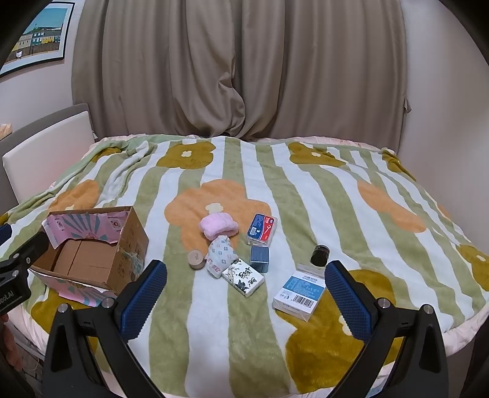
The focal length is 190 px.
End to end, the pink cloth spans about 2.9 inches.
The actual distance between the pink cloth seen at (216,224) and the small blue box seen at (259,257) is close to 4.2 inches.
